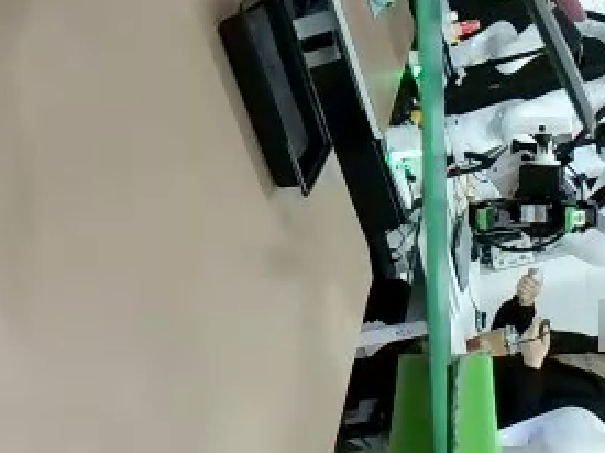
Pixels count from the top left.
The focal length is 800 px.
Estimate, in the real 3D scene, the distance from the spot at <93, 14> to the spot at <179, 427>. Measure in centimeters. approx 25.9 cm
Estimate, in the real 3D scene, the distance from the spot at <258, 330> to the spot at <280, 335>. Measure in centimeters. approx 4.6 cm
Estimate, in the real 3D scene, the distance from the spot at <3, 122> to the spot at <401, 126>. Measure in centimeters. approx 174.7 cm
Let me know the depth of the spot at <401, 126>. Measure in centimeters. 206.4 cm, roughly.
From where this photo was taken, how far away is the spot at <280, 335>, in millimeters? 670 mm, roughly.
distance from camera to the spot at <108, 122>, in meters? About 0.479 m from the camera.
